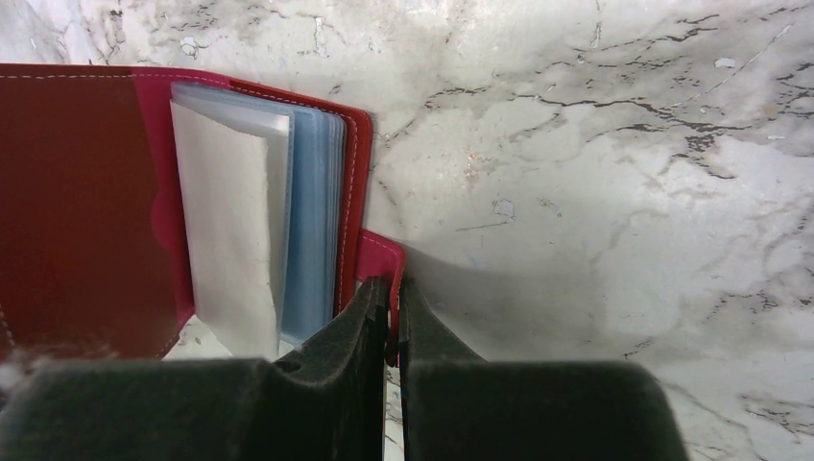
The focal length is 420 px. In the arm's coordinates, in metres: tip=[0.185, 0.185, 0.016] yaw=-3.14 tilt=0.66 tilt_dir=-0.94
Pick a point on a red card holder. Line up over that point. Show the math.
Red card holder: pixel (97, 302)
Where the gripper would land: (400, 280)
Gap right in the image ≈ -0.079 m
Gap up in the image ≈ 0.003 m
Image right, in the arm's axes = (cos(yaw), sin(yaw)) = (cos(-3.14), sin(-3.14)) = (-1.000, -0.002)
Image up, in the arm's axes = (-sin(yaw), cos(yaw)) = (0.002, -1.000)
Move = gap right * image right + gap up * image up = -0.079 * (-1.000, -0.002) + 0.003 * (0.002, -1.000) = (0.079, -0.003) m
Goal = tip + move = (0.185, 0.185) + (0.079, -0.003) = (0.264, 0.182) m
Length of the move = sqrt(0.079^2 + (-0.003)^2) = 0.079 m
Lined up before moving (within 0.02 m)? 0.079 >= 0.02, so no
